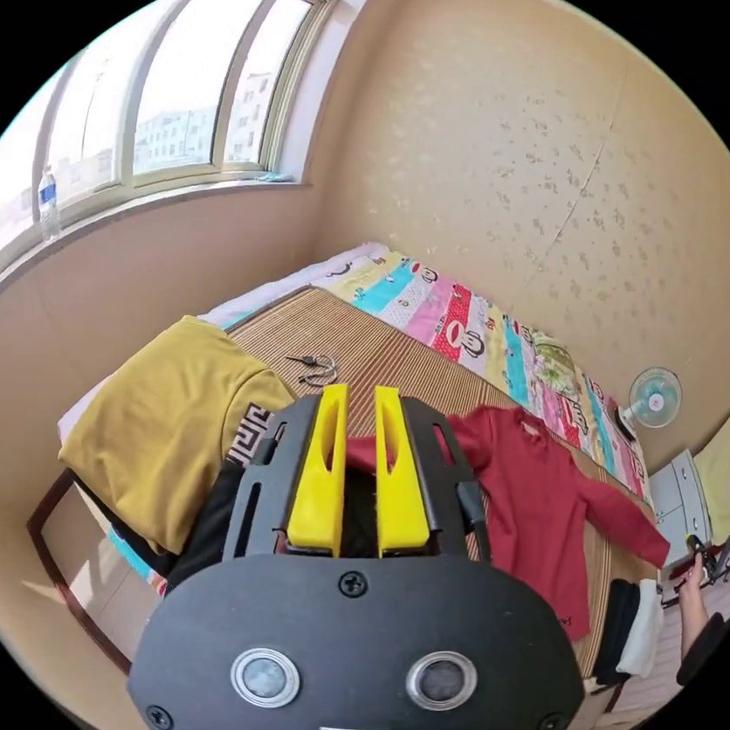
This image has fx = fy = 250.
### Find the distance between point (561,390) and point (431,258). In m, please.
~0.975 meters.

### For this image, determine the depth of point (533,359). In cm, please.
~105.2 centimeters.

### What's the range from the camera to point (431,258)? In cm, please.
~132.6 centimeters.

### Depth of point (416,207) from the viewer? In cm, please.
~120.4 centimeters.

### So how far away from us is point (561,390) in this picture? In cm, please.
~93.0 centimeters.

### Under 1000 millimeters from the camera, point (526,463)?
Yes.

